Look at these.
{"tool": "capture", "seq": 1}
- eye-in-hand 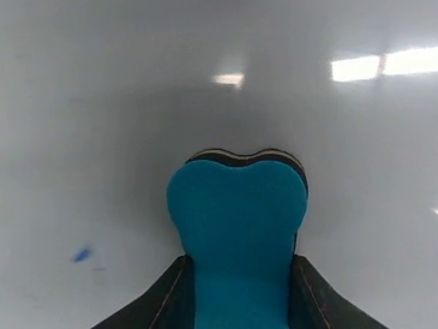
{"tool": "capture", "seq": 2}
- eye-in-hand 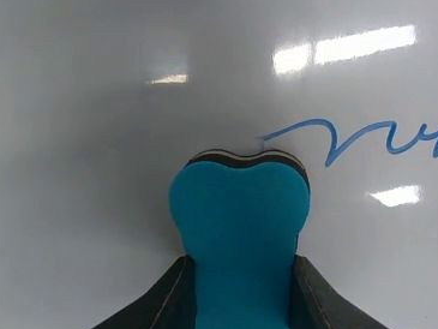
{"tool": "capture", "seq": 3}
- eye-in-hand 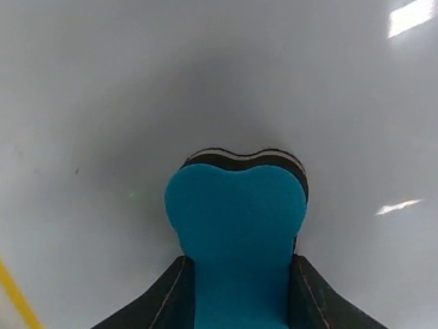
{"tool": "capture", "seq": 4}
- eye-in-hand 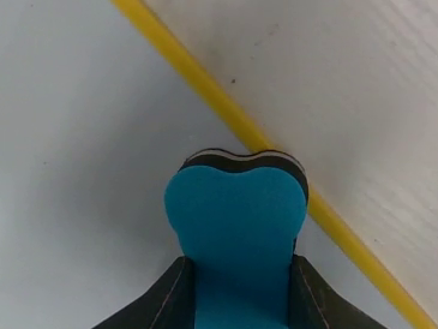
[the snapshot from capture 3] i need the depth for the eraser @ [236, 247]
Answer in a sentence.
The eraser @ [236, 247] lies at roughly 14 cm from the camera.
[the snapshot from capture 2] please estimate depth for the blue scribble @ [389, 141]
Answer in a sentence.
The depth of the blue scribble @ [389, 141] is 16 cm.
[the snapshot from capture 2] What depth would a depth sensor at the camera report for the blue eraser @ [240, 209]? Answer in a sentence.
Relative to the camera, the blue eraser @ [240, 209] sits at a depth of 14 cm.
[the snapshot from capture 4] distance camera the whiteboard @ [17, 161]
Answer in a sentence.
Looking through the camera, the whiteboard @ [17, 161] is about 18 cm away.
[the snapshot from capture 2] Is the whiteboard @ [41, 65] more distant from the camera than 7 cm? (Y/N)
Y
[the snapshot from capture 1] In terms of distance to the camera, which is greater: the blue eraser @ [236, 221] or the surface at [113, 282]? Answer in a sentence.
Comparing the blue eraser @ [236, 221] with the surface at [113, 282], the object at greater depth is the surface at [113, 282].
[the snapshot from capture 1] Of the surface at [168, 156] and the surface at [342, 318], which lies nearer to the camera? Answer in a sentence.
Comparing the surface at [168, 156] with the surface at [342, 318], the nearer to the camera is the surface at [342, 318].
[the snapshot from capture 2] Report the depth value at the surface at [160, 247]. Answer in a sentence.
Measured from the camera, the surface at [160, 247] is 16 cm away.
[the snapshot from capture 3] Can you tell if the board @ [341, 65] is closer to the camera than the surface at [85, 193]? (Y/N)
Y
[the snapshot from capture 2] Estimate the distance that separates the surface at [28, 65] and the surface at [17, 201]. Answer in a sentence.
A straight line from the surface at [28, 65] to the surface at [17, 201] would be 4 cm long.
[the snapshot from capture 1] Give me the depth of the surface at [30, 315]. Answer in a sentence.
Along the camera's viewing axis, the surface at [30, 315] is 17 cm out.
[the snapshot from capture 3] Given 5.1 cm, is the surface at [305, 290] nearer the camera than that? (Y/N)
N
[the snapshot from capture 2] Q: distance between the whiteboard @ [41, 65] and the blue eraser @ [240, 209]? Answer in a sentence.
A string stretched from the whiteboard @ [41, 65] to the blue eraser @ [240, 209] would measure 7 cm.
